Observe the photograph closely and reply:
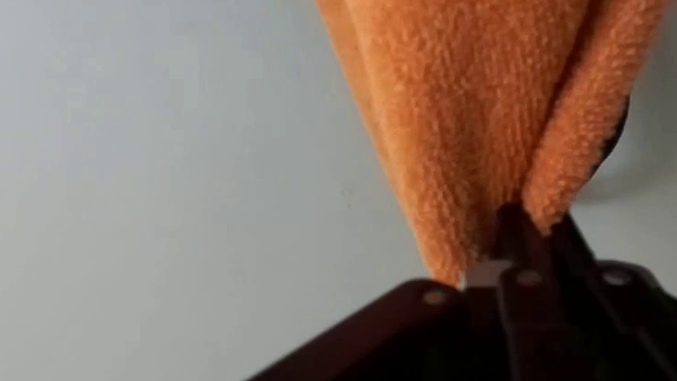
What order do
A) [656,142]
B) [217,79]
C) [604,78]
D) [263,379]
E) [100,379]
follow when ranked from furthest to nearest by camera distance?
[656,142] > [217,79] > [100,379] > [604,78] > [263,379]

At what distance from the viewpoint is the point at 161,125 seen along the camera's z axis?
493 millimetres

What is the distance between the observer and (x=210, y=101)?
50.4cm

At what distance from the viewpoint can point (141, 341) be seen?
18.10 inches

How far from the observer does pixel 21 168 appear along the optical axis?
47.5 centimetres

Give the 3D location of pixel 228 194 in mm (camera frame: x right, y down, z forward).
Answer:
(-78, 2, 490)

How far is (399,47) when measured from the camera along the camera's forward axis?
0.160 meters

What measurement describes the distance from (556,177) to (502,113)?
21mm

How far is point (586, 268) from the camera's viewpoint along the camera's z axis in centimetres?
12.8

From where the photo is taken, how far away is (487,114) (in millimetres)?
162

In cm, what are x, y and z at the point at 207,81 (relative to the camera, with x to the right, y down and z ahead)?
(-9.6, -8.1, 50.6)

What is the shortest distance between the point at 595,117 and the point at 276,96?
0.380 meters

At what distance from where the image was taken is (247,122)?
1.656 ft

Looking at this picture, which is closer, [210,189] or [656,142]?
[210,189]

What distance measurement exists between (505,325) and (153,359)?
1.290ft

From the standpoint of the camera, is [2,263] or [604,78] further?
[2,263]

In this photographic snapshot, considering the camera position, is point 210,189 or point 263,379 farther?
point 210,189

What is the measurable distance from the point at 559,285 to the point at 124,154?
0.410 meters

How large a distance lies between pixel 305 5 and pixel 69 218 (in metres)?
0.237

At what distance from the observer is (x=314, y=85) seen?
1.714ft

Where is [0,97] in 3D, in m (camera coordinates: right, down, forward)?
(-0.230, -0.064, 0.482)

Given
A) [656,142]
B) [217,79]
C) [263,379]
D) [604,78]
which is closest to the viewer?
[263,379]

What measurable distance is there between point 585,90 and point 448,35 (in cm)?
3.5
